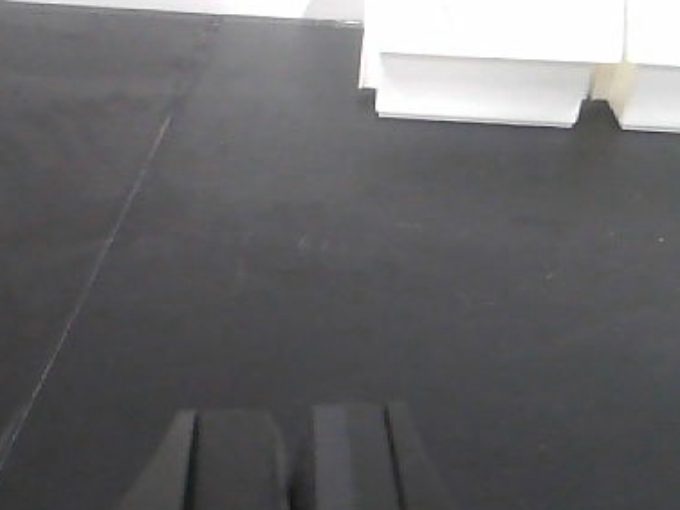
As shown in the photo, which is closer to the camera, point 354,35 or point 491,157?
point 491,157

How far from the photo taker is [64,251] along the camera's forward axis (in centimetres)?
42.7

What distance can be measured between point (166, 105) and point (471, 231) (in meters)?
0.23

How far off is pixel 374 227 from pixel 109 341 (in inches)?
6.16

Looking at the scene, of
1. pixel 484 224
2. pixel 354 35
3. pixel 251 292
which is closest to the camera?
pixel 251 292

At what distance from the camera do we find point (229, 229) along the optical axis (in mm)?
454

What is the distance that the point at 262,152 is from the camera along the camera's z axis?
0.53 meters

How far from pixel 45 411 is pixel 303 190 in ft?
0.69

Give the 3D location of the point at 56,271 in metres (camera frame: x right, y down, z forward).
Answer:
(-0.133, 0.008, 0.413)

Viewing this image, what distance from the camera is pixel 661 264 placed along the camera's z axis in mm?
452

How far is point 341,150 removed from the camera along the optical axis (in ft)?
1.78

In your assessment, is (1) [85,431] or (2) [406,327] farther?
(2) [406,327]

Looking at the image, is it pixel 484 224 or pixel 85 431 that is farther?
pixel 484 224

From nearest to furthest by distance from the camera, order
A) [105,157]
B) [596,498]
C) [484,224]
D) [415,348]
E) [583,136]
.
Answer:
[596,498], [415,348], [484,224], [105,157], [583,136]

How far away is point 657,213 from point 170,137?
0.932ft

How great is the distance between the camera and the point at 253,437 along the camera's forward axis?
102 mm

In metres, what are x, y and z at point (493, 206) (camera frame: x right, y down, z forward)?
(0.083, -0.027, 0.491)

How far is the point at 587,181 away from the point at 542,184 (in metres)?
0.03

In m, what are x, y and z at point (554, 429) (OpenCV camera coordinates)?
(0.081, 0.066, 0.345)

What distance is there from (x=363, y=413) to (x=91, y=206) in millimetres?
385

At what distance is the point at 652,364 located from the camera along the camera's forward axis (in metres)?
0.38

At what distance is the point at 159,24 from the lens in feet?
2.38

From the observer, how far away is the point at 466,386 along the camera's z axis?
1.188 feet
